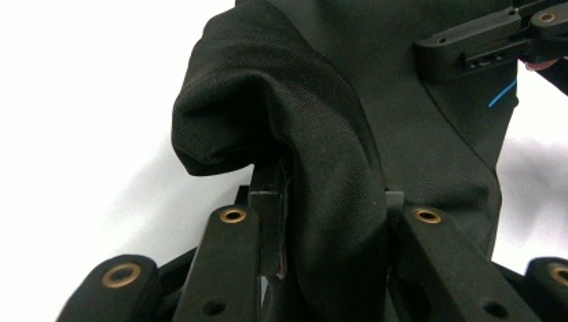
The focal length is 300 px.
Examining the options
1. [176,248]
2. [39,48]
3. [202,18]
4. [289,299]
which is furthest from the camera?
[202,18]

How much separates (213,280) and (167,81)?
0.631 ft

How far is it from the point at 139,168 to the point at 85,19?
0.135m

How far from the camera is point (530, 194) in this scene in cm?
25.2

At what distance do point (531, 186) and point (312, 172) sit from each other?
0.912 ft

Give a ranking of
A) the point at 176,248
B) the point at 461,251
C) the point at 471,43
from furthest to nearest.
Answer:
the point at 176,248 > the point at 471,43 > the point at 461,251

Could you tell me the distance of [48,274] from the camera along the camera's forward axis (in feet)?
0.469

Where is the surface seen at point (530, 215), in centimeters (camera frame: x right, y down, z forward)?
(20.0, 4.4, 24.1)

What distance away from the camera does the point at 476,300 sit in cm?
4.9

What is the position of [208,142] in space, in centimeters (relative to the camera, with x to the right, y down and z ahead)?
(-2.2, -0.5, 8.8)

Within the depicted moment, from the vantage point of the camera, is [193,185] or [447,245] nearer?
[447,245]

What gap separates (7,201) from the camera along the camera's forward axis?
153mm

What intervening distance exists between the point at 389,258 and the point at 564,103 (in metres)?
0.386

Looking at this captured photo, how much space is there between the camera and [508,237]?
0.737ft

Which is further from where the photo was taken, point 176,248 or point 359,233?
point 176,248

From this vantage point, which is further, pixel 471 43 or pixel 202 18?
pixel 202 18

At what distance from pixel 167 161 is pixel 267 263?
12.7cm

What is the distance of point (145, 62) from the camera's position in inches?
8.53

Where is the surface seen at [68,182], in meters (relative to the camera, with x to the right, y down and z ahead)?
(-0.121, 0.012, 0.165)

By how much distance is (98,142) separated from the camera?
18.0cm

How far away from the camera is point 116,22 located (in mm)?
228

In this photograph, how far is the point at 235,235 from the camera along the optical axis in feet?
0.214
